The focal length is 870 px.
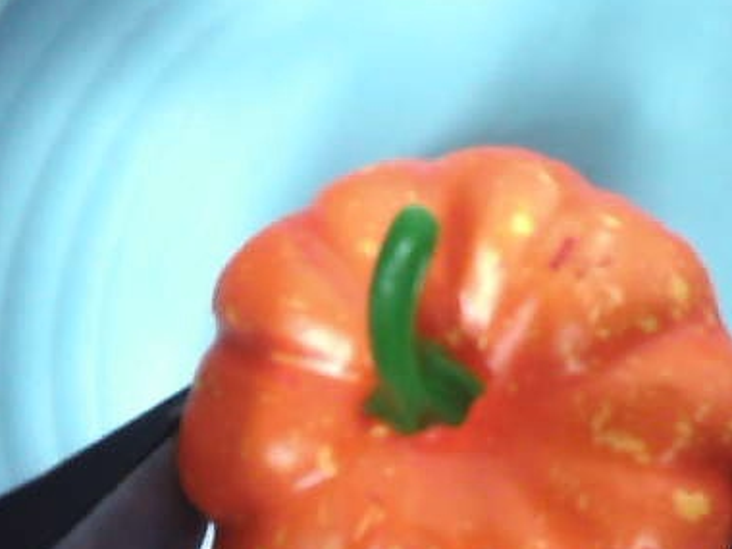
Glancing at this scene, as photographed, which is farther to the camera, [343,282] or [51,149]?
[51,149]

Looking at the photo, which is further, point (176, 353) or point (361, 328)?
point (176, 353)

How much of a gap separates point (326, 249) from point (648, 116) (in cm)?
8.1

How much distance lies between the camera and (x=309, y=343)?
0.105 meters

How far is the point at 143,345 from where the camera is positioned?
6.57 inches

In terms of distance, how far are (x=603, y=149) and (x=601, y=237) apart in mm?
60

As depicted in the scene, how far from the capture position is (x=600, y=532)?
0.092 metres

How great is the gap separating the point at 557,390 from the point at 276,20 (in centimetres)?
9.4

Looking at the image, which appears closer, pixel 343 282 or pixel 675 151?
pixel 343 282

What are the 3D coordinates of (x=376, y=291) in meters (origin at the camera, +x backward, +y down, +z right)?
(-0.101, 0.002, 0.001)

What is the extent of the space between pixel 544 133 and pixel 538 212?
5.9 cm

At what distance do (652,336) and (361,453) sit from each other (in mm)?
37

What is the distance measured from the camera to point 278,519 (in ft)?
0.326

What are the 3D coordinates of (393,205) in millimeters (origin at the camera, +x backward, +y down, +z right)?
(-111, -9, 4)

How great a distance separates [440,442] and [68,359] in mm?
88

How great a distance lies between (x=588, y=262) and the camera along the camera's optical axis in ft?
0.341

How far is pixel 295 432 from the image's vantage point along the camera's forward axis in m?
0.101

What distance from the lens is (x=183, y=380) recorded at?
0.166 m

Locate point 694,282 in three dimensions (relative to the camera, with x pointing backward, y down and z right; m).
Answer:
(-0.108, 0.001, 0.042)

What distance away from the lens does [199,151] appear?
0.164 meters

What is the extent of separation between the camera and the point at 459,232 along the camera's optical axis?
0.107m
